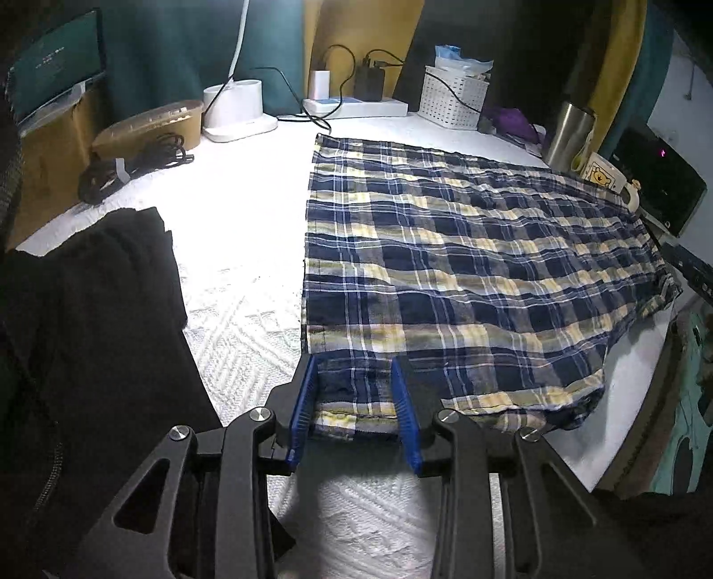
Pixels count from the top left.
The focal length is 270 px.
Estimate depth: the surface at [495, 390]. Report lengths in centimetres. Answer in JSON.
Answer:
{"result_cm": 11.5}
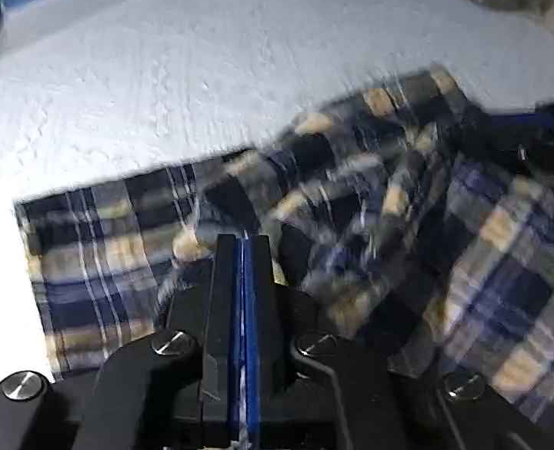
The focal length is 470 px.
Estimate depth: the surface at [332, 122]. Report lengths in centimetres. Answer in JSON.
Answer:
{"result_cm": 21.4}
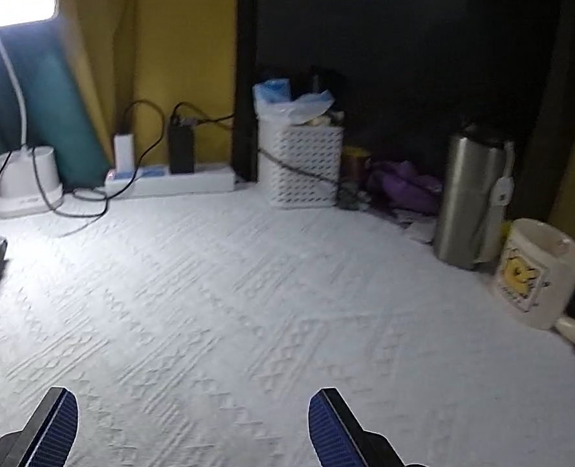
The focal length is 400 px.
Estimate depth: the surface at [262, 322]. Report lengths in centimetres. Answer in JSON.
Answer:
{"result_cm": 33.0}
